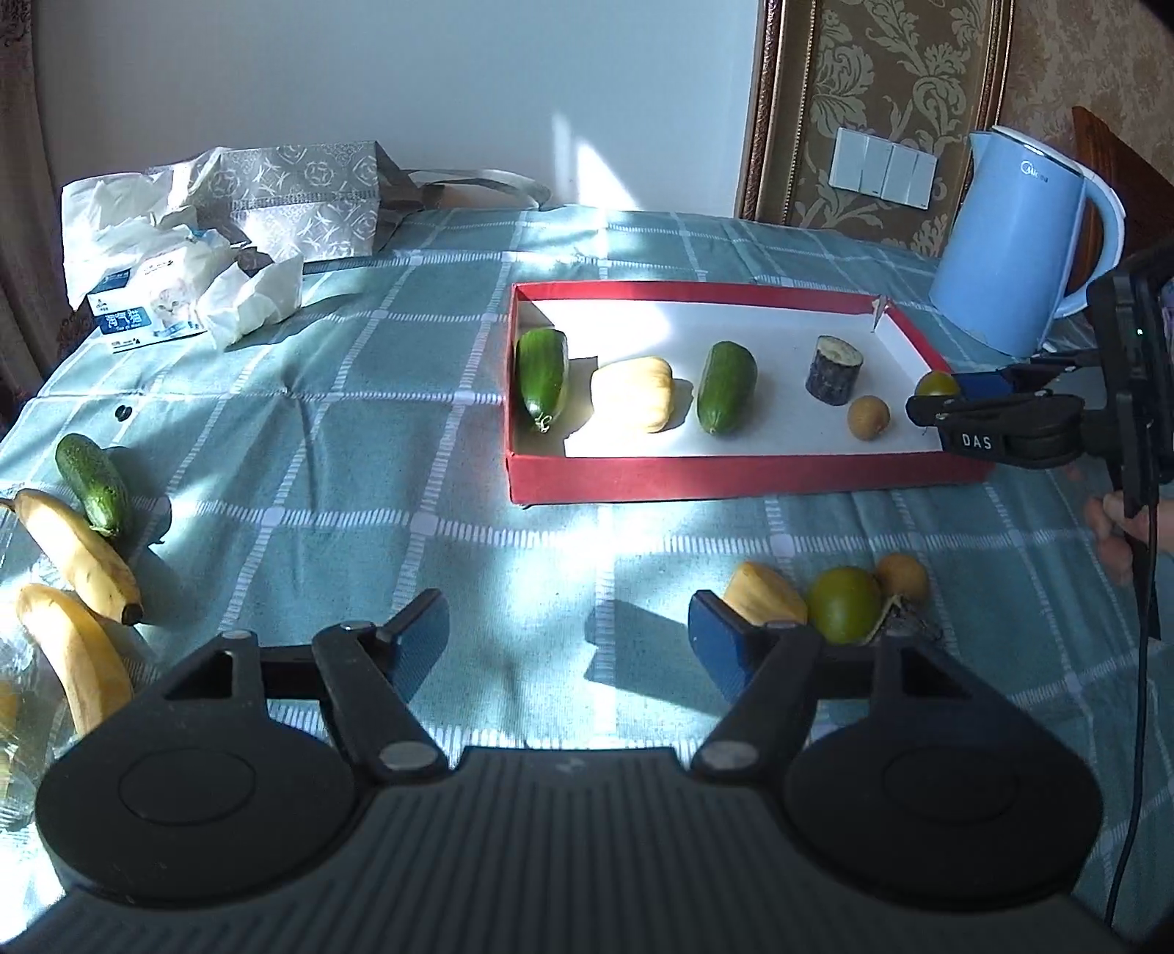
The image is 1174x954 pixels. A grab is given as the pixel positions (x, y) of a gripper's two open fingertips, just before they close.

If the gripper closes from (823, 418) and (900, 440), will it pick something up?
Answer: Yes

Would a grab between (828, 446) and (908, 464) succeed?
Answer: No

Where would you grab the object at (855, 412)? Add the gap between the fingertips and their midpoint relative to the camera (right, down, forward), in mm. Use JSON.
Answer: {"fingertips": [[836, 426], [887, 432]], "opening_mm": 41, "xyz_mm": [190, -23, 320]}

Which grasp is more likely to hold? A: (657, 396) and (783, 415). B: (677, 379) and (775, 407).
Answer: B

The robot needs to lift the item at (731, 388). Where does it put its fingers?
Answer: [[680, 398], [764, 421]]

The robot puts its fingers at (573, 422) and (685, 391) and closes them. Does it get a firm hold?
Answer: No

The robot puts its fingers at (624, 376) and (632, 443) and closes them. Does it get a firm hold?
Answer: Yes

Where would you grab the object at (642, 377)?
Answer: [[620, 446], [677, 382]]

